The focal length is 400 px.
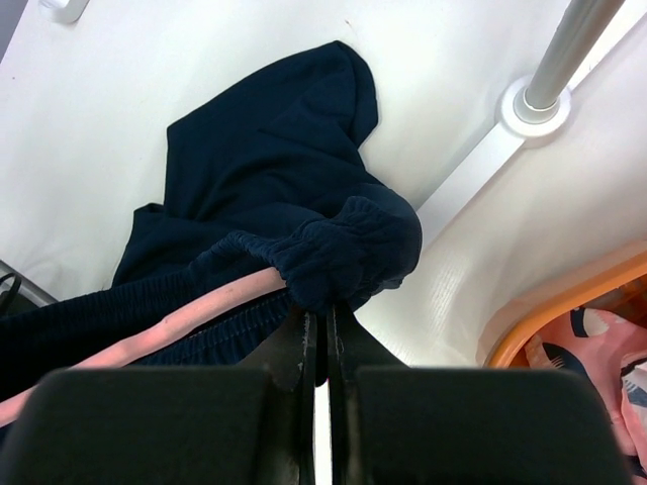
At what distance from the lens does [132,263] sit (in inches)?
16.41

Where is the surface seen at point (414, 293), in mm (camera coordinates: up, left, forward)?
(-44, -83, 375)

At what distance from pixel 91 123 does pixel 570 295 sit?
1.700ft

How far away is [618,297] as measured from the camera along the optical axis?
1.032 feet

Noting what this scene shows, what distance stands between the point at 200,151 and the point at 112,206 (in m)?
0.131

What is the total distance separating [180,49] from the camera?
44.5 cm

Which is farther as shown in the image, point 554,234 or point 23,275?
point 23,275

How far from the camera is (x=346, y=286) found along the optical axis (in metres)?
0.132

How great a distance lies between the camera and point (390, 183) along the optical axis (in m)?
0.385

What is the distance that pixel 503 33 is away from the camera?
0.365m

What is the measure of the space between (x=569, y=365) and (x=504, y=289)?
92 mm

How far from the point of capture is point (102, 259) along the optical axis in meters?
0.460

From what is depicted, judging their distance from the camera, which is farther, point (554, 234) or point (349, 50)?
point (349, 50)

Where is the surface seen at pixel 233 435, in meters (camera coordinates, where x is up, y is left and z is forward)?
(-0.015, 0.007, 0.031)

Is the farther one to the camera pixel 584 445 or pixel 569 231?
pixel 569 231

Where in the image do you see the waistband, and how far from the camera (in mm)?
[349, 252], 136 mm

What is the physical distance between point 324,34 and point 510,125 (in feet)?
0.684

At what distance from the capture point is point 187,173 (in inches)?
16.85
